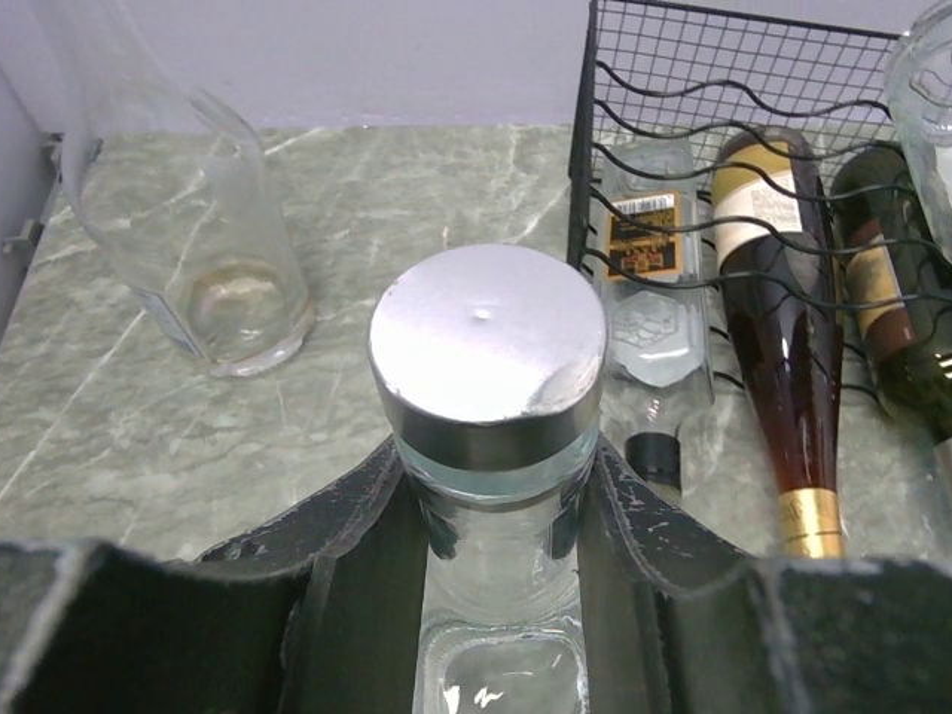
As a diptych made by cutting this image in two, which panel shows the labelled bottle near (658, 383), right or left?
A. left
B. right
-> B.
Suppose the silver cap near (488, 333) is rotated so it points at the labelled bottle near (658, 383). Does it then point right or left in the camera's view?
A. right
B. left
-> A.
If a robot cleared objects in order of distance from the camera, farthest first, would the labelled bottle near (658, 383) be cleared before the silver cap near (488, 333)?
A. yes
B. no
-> A.
